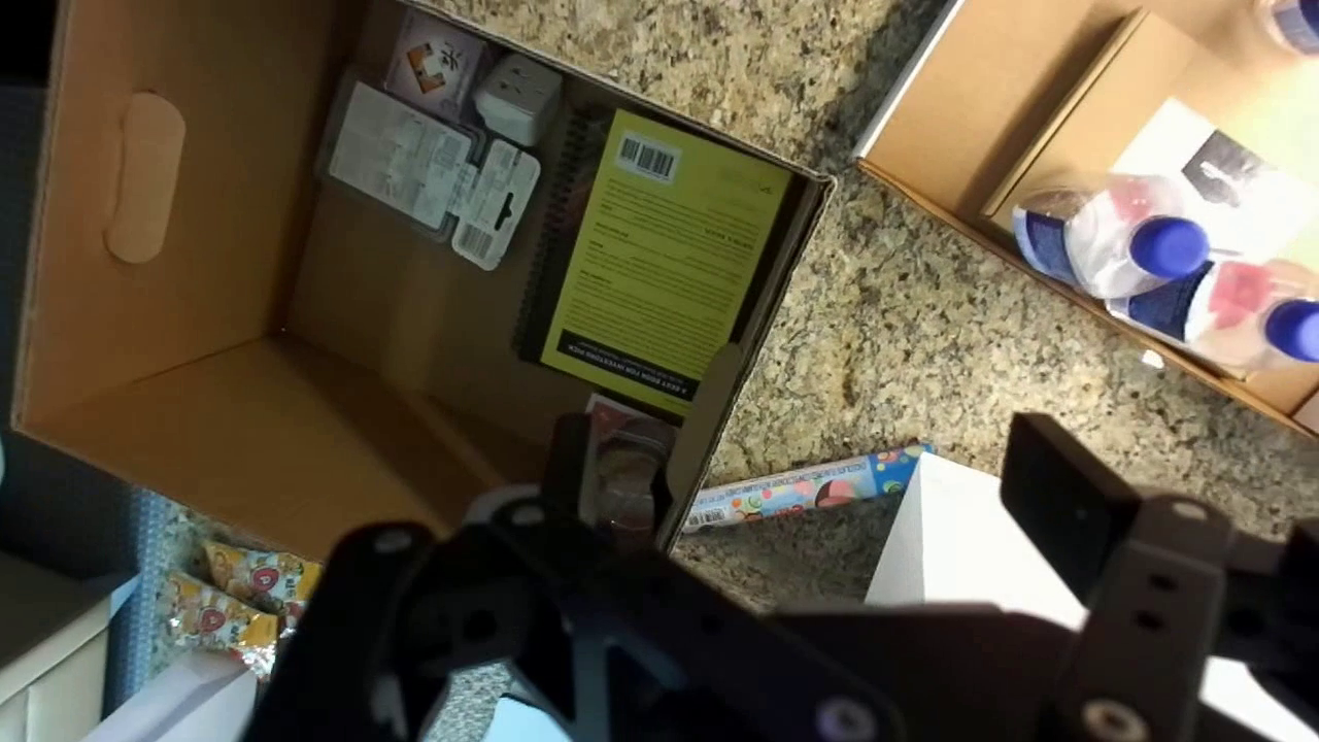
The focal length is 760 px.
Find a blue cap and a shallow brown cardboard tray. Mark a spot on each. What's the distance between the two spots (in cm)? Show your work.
Blue cap: pixel (1170, 240), depth: about 37.5 cm
Shallow brown cardboard tray: pixel (276, 372), depth: about 62.2 cm
Difference in the image plane: about 57.4 cm
Depth difference = 62.2 - 37.5 = 24.7 cm
Total distance = sqrt(difference in the image plane^2 + depth difference^2) = sqrt(57.4^2 + 24.7^2) = 62.5 cm
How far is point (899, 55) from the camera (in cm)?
56.0
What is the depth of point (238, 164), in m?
0.539
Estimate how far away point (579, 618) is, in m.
0.093
